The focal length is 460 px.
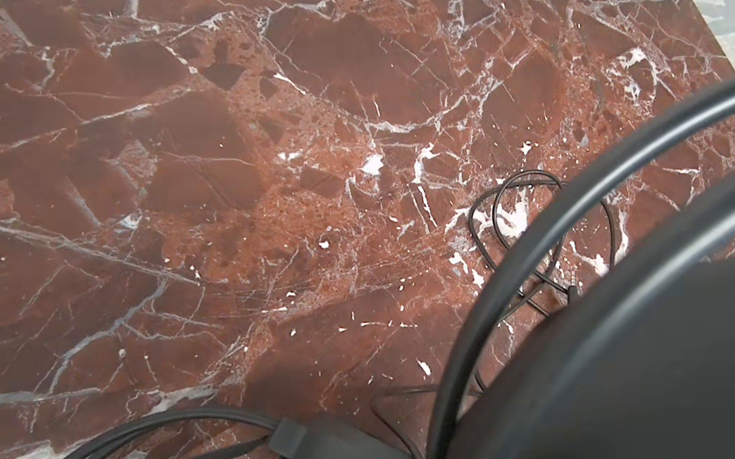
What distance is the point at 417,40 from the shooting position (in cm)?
44.5

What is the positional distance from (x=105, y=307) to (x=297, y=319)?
0.11 metres

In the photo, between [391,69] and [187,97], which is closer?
[187,97]

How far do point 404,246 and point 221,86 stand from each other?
7.18 inches

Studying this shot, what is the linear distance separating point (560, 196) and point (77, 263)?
317mm

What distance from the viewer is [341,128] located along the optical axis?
0.39 meters

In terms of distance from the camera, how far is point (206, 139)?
1.188 feet

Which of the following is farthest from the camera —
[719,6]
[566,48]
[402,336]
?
[719,6]

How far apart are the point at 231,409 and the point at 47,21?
29.0 cm

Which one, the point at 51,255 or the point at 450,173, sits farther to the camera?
the point at 450,173

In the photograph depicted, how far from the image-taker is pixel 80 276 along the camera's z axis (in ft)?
1.03

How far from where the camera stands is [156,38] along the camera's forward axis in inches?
15.04

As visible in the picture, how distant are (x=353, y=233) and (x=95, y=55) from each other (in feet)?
0.71

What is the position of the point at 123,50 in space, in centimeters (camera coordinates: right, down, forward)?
(-17.3, -12.2, 37.3)

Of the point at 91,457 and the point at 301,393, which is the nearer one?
the point at 91,457

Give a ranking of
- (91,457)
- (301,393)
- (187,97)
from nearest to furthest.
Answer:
1. (91,457)
2. (301,393)
3. (187,97)

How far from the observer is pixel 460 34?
0.46 meters

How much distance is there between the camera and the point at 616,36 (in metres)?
0.53

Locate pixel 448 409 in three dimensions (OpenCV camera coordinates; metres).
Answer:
(0.017, 0.034, 0.088)

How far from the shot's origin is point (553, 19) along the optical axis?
50.7 cm

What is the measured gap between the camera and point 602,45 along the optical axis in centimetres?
51.3

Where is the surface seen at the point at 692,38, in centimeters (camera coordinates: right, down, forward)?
(44.9, -24.7, 57.0)

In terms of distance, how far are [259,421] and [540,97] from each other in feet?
1.27
